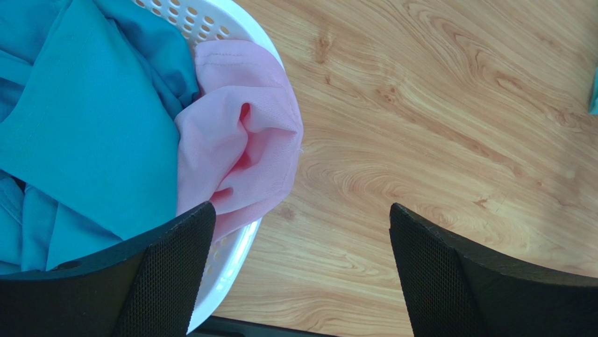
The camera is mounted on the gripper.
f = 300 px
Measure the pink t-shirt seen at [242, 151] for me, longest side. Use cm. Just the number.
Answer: 12.5
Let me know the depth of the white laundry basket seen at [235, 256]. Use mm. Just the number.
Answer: 206
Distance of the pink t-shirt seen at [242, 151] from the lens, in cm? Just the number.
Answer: 19.2
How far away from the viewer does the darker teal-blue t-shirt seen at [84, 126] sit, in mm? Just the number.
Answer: 182
